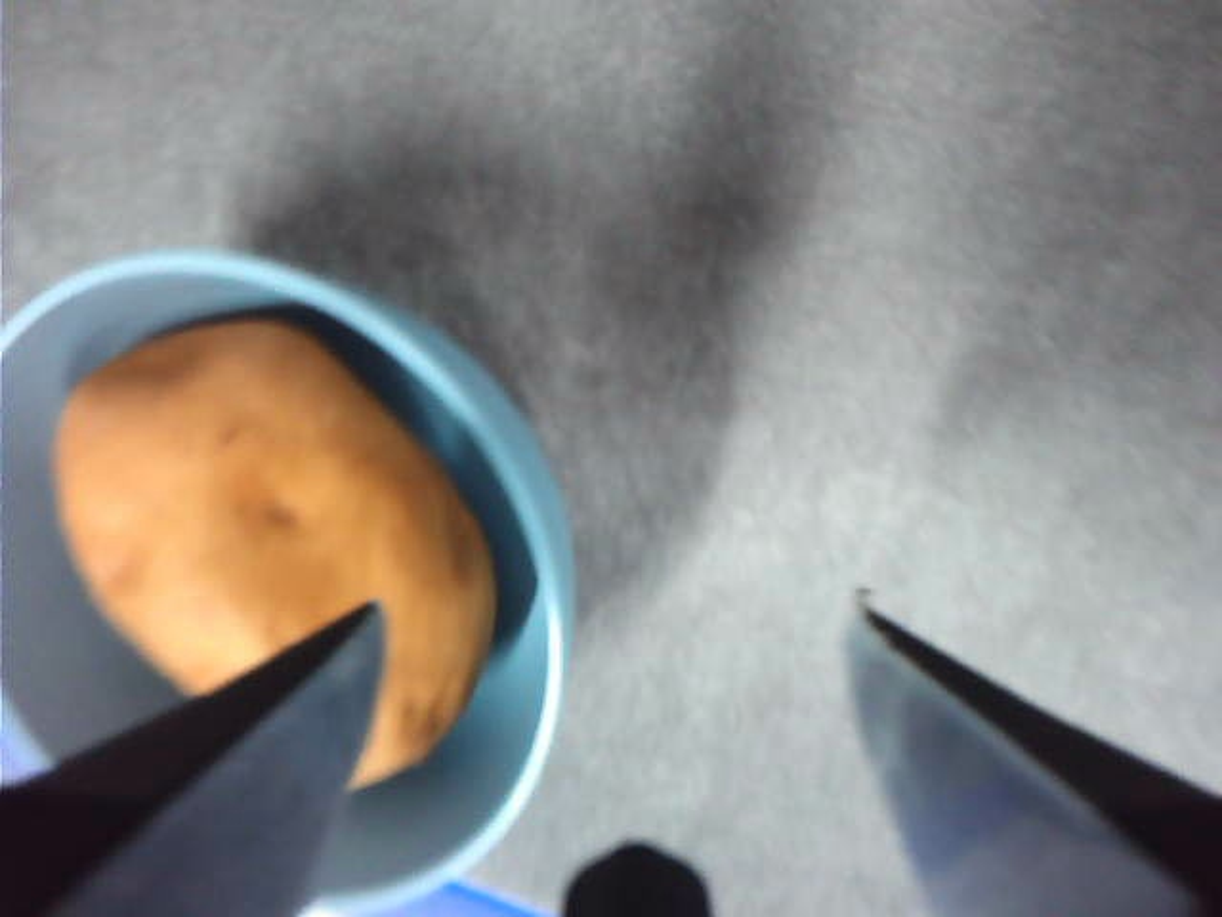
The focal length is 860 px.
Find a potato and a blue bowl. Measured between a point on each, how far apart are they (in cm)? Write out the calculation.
Potato: pixel (249, 497), depth ≈ 14.5 cm
Blue bowl: pixel (79, 686), depth ≈ 17.6 cm
Gap in the image plane ≈ 6.2 cm
Depth gap = 17.6 − 14.5 = 3.1 cm
Total distance = √(gap in the image plane² + depth gap²) = √(6.2² + 3.1²) = 6.9 cm
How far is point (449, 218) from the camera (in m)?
0.181
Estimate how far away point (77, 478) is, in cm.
14.7
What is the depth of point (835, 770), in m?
0.196
